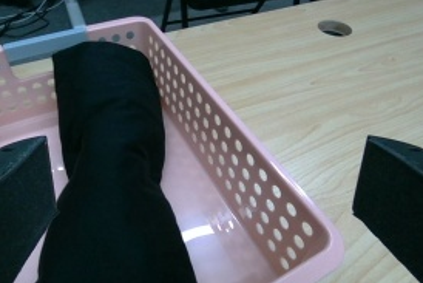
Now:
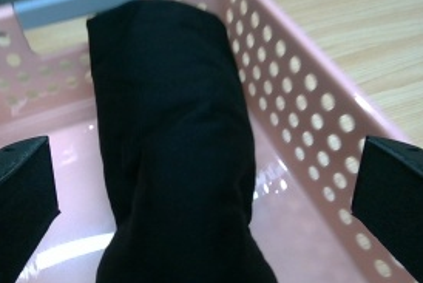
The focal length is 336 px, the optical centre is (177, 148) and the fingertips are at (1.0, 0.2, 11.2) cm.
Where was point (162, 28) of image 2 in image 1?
[102, 58]
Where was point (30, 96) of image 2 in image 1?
[10, 108]
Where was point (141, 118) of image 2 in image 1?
[84, 110]
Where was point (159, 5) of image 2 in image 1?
[101, 45]
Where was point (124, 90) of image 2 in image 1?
[75, 95]
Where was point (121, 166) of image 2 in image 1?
[71, 144]
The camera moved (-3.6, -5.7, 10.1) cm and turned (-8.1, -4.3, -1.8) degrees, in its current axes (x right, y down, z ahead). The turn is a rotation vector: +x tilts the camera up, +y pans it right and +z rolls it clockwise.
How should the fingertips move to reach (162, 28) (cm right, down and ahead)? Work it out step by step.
In image 1: (102, 58)
Lens distortion: small, but there's too little parallax to triangulate reliably
Depth by eye ≈ 20.3 cm
Right of the camera = (x - centre x) × depth / focal length = (162 - 177) × 20.3 / 336 = -0.9 cm
Down from the camera = (y - centre y) × depth / focal length = (28 - 148) × 20.3 / 336 = -7.2 cm
Offset = (right, down, depth) - fingertips = (-0.9, -7.2, 20.3) - (1.0, 0.2, 11.2) = (-1.9, -7.4, 9.1) cm
If I closed now, would that point be between the fingertips? no
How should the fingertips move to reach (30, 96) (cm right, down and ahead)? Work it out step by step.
In image 1: (10, 108)
Lens distortion: small
Without the rotation = (10, 108) rotated by (8.1, 4.3, 1.8) degrees = (38, 56)
Disparity in y = 56 - 96 = -40 px
Pixels from centre = 56 - 148 = -92 px
Depth = (focal length × move down - pixels from centre × move ahead) / disparity = (336 × (-5.7) - (-92) × 10.1) / (-40) = (-1915.2 - (-929.2)) / (-40) = -986 / (-40) = 24.6 cm
Right of the camera ≈ -10.9 cm
Down from the camera ≈ -3.9 cm
Offset = (right, down, depth) - fingertips = (-10.9, -3.9, 24.6) - (1.0, 0.2, 11.2) = (-11.9, -4.1, 13.4) cm
If I closed now, would that point be between the fingertips? no
